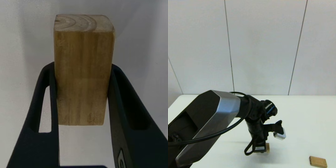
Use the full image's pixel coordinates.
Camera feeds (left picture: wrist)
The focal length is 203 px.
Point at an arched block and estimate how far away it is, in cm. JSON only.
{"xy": [83, 68], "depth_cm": 10.2}
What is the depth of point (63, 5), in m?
0.123
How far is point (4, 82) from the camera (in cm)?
15.0
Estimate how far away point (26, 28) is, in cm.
13.0
